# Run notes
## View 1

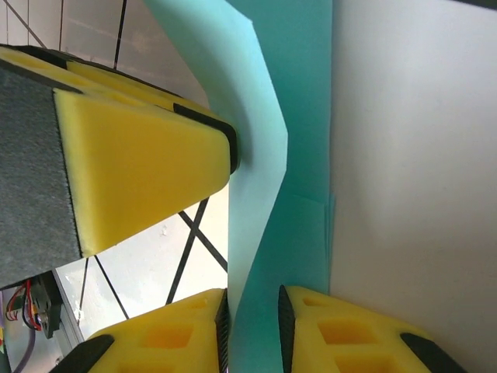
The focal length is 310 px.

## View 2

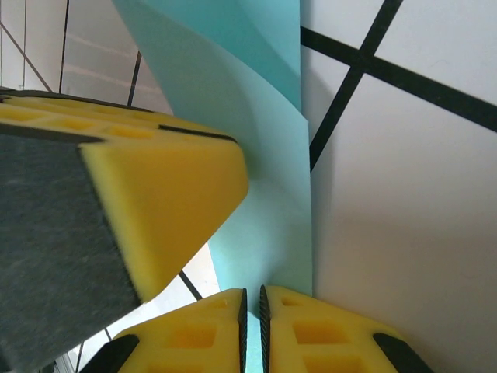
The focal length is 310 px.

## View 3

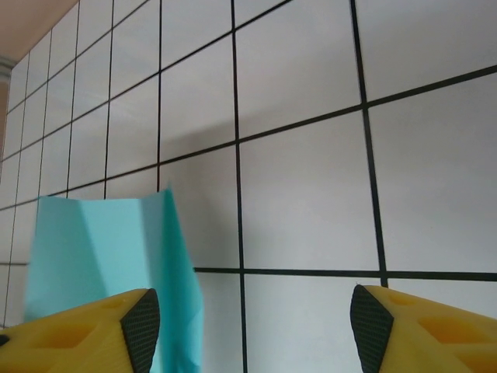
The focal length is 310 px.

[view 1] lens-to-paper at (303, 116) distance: 0.082m
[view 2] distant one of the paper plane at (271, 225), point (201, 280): Point (201, 280)
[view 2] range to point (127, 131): 0.070m
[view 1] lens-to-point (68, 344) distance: 0.307m
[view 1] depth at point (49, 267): 0.067m
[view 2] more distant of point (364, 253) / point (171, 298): Point (171, 298)
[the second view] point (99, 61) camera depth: 0.167m
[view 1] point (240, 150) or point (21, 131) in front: Point (21, 131)
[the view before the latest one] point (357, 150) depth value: 0.073m
